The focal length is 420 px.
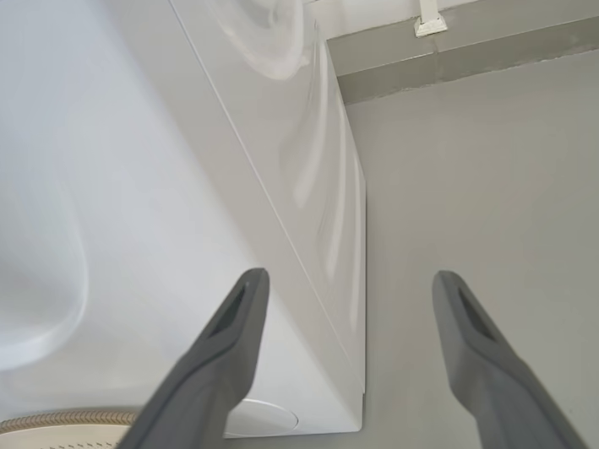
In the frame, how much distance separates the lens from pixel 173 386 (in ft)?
0.241

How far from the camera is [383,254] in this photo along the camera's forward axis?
1.966ft

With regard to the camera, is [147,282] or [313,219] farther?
[313,219]

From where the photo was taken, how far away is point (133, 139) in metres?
0.192

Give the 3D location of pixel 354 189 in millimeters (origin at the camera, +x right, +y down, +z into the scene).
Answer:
(80, -48, 594)

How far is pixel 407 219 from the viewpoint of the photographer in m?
0.635

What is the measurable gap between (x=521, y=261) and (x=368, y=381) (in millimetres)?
245

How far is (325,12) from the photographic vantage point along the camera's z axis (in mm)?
975

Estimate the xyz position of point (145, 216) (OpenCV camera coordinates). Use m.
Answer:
(-0.079, -0.004, 0.226)

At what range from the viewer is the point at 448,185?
0.658 metres

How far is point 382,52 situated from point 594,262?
25.49 inches

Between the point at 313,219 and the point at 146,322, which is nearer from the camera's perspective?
the point at 146,322

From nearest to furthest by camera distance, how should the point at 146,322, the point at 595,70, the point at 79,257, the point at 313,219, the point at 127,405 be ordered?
the point at 79,257
the point at 146,322
the point at 313,219
the point at 127,405
the point at 595,70

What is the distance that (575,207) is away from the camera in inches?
21.21

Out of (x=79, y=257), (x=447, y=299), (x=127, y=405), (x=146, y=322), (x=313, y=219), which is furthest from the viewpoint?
(x=127, y=405)

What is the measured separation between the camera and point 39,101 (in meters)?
0.184

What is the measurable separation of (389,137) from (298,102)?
47.5cm

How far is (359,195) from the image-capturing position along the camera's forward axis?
25.06 inches

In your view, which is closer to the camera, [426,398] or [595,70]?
[426,398]

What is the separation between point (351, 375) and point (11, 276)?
0.290 metres

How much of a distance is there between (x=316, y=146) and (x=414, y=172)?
350 mm

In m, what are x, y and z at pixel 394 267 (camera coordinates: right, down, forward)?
(0.134, 0.062, 0.574)

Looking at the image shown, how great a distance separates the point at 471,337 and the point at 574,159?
658 mm
